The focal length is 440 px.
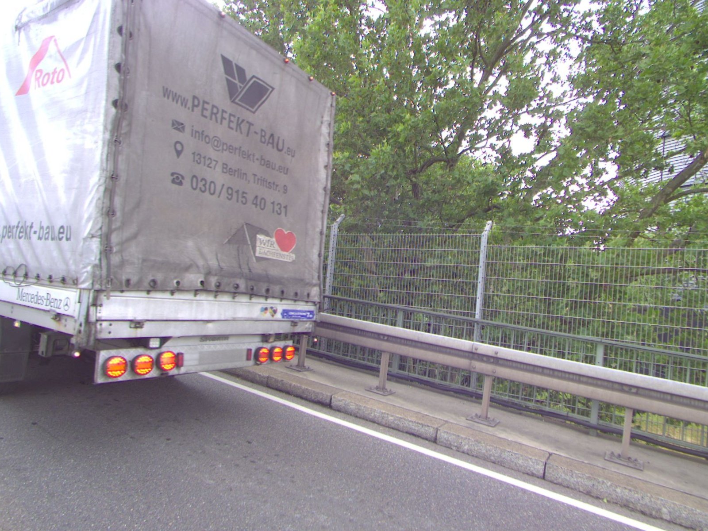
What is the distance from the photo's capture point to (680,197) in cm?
713

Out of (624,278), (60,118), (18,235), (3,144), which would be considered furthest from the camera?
(624,278)

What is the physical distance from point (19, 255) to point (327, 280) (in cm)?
249

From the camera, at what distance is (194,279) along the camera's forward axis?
130 inches

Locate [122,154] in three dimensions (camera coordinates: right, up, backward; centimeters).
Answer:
(-145, 67, -287)

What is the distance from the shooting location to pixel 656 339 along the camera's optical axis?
4791mm

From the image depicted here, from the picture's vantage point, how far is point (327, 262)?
458cm

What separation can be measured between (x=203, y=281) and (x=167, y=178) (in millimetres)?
747

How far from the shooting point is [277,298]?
404 cm

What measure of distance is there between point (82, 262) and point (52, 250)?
47 cm

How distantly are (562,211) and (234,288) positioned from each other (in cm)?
476

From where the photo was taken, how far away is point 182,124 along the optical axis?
3281mm

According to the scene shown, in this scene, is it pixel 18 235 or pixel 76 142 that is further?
pixel 18 235

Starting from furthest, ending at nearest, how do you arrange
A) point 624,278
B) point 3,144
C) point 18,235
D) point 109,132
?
point 624,278 → point 3,144 → point 18,235 → point 109,132

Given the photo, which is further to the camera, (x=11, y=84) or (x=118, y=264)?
(x=11, y=84)

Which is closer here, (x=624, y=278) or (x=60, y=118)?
(x=60, y=118)

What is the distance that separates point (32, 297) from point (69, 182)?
2.84 ft

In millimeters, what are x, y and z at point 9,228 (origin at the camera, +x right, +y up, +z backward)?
(-2690, 277, -3605)

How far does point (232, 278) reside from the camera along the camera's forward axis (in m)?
3.60

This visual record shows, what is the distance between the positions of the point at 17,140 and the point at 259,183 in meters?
1.89

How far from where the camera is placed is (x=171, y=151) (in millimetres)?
3197

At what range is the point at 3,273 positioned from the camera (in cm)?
354

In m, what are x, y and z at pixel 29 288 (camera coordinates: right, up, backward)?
(-2.31, -0.16, -3.27)
